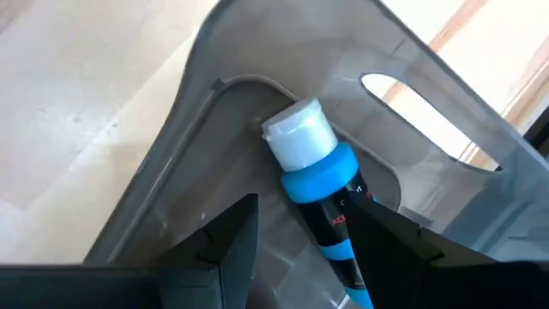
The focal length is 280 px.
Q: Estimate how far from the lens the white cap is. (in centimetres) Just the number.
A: 11.4
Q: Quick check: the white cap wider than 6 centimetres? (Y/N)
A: N.
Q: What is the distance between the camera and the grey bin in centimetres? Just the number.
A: 13.0
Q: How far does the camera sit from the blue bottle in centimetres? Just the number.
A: 11.4
